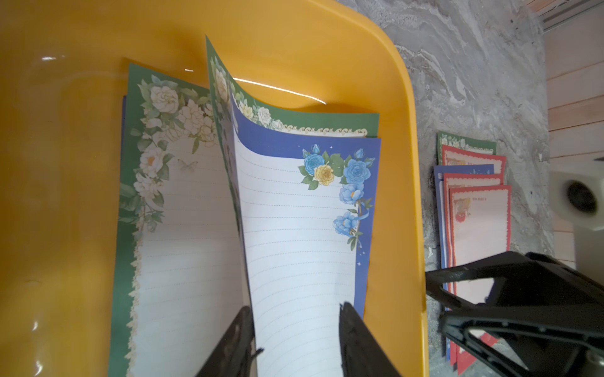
Length of the straight line joining the blue sheet @ x=293, y=228 and point x=409, y=347? Answer in a sentence.
As the crow flies, the blue sheet @ x=293, y=228 to point x=409, y=347 is 11.8 cm.
Is it the case that the tray @ x=393, y=98 lies farther from the camera than point x=504, y=116? Reply YES or NO.
NO
i need the depth for the blue sheet @ x=293, y=228
Answer in a sentence.
The camera is separated from the blue sheet @ x=293, y=228 by 17.7 cm.
The tray @ x=393, y=98 to point x=267, y=270, how far? Answer in a sentence.
The actual distance between the tray @ x=393, y=98 and point x=267, y=270 is close to 15.4 cm.
Need the farther of point x=267, y=270 and point x=159, y=125 from the camera. Answer in a sentence.
Looking at point x=267, y=270 and point x=159, y=125, the one further back is point x=267, y=270.
between point x=409, y=347 and point x=126, y=270 which is further from camera
Answer in a sentence.
Of the pair point x=409, y=347 and point x=126, y=270, the one farther out is point x=409, y=347.
